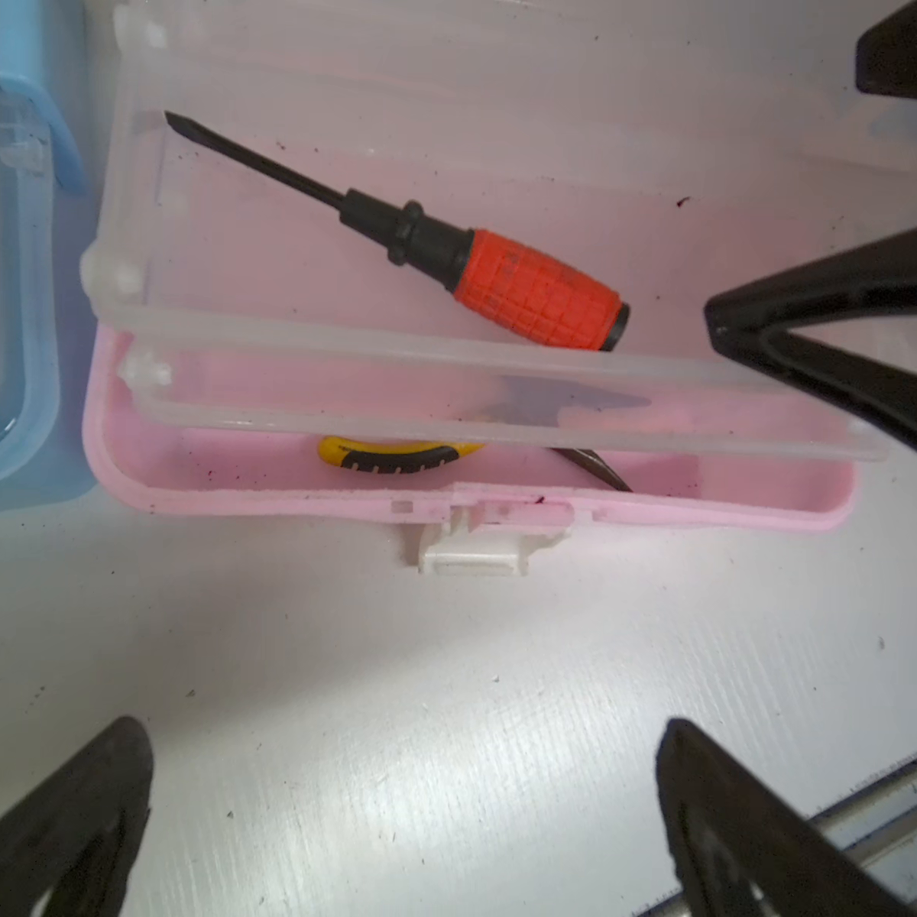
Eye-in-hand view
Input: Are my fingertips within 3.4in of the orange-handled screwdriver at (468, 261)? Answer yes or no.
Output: no
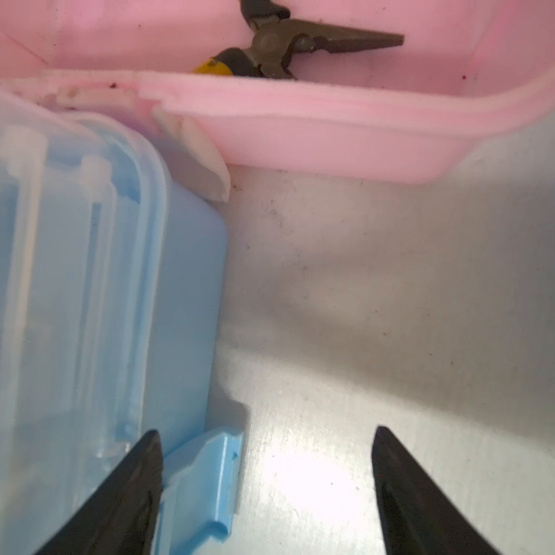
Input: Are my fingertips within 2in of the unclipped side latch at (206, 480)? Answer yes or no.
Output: no
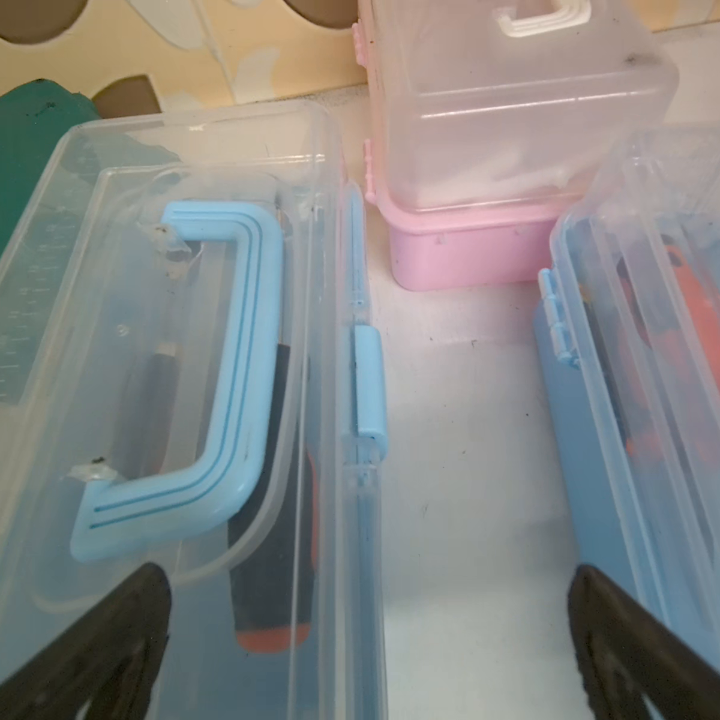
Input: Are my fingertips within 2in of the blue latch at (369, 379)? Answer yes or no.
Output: no
